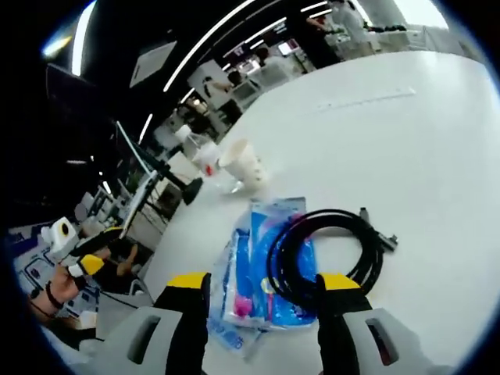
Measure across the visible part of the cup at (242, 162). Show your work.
Real size ≈ 9.7 cm
Endpoints: (228, 148), (263, 185)
Size in the image = √((263 − 228)² + (185 − 148)²) = 51 px
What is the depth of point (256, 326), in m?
0.14
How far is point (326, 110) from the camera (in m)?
0.34
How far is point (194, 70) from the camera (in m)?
3.66
